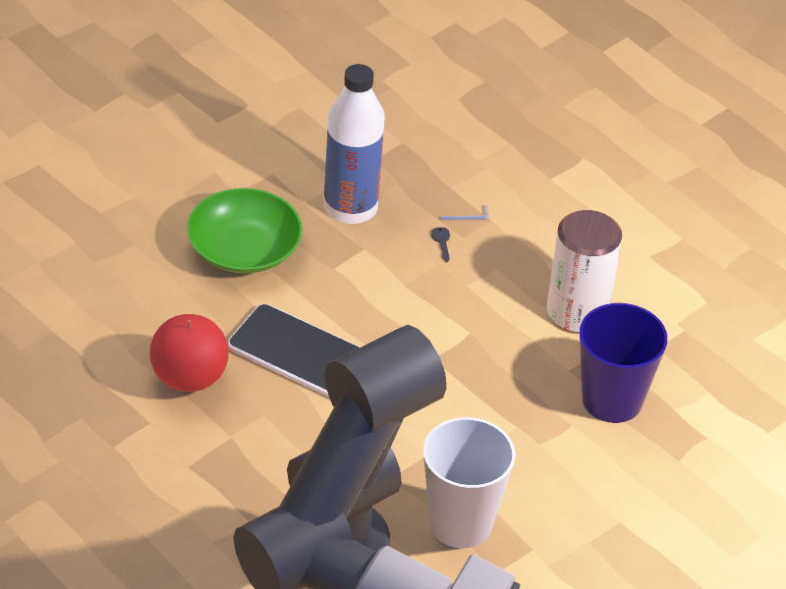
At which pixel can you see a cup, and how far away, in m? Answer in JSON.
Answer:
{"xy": [619, 359], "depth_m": 2.786}

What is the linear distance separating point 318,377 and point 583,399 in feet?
0.882

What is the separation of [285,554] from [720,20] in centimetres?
113.6

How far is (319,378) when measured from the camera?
2.772 m

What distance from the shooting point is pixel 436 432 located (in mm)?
2604

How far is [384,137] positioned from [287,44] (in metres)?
0.187

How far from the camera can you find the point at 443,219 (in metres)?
2.950

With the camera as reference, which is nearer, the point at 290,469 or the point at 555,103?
the point at 290,469

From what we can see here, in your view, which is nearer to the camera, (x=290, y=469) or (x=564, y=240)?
(x=290, y=469)

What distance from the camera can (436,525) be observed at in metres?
2.630

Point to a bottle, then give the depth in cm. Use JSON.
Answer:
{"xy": [354, 149], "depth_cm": 286.1}

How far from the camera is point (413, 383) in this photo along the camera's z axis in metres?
2.357

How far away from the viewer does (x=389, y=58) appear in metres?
3.130

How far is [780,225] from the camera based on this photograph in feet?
9.767

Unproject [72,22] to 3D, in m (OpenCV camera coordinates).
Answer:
(-0.368, -0.313, 3.142)

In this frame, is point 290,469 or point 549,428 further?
point 549,428

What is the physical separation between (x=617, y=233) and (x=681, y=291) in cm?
15.4

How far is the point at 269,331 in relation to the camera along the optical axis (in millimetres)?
2813

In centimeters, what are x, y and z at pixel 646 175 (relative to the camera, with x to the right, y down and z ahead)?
(28.0, -13.2, 302.0)
